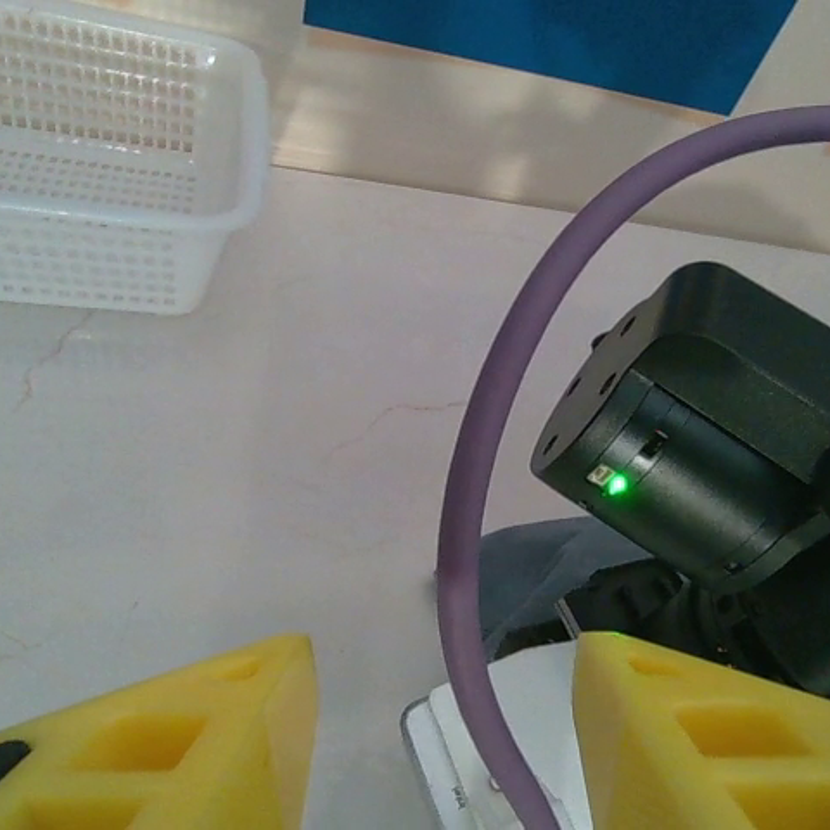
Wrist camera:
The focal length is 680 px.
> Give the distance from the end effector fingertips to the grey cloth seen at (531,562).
The fingertips are 31.1 cm from the grey cloth seen at (531,562).
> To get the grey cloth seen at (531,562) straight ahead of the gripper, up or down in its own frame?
In the gripper frame, pointing straight at the grey cloth seen at (531,562) requires the gripper to move down.
